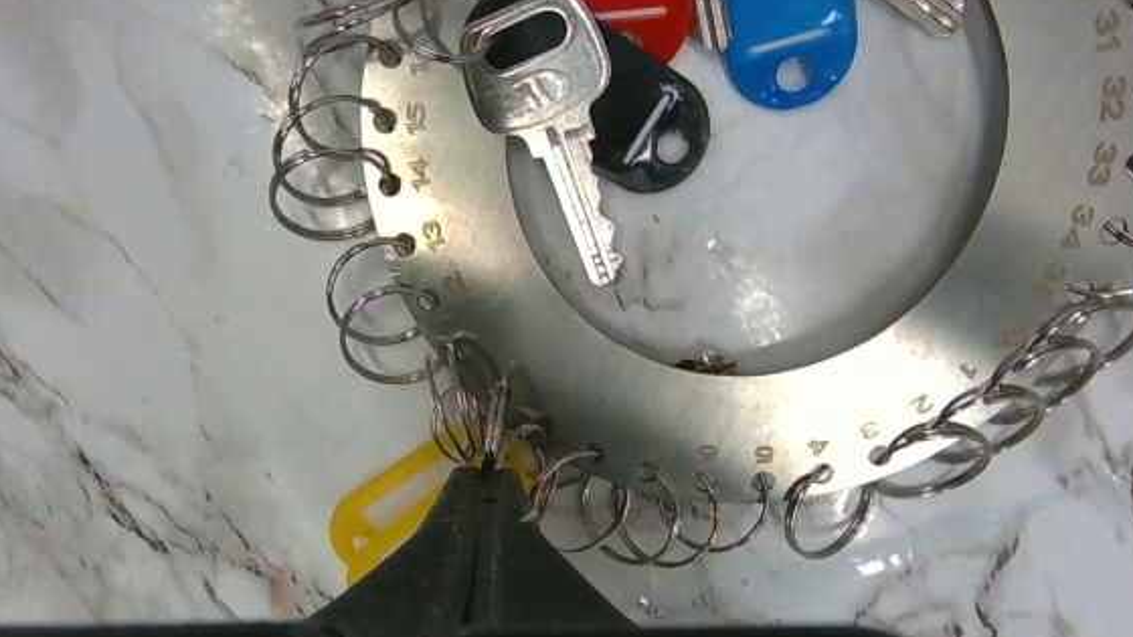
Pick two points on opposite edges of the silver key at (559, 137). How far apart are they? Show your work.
Actual span ~ 5.2 cm
Edges: (515, 4), (608, 284)
Span in pixels = sqrt((608 - 515)**2 + (284 - 4)**2) = 295 px
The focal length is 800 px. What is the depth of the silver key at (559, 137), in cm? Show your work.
Distance from the camera = focal length * actual span / span in pixels = 800 * 5.2 / 295 = 14.1 cm
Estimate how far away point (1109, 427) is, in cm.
15.9
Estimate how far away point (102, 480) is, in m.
0.18
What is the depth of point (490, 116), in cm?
14.1
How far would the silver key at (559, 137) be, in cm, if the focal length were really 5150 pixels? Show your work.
Distance from the camera = focal length * actual span / span in pixels = 5150 * 5.2 / 295 = 90.8 cm
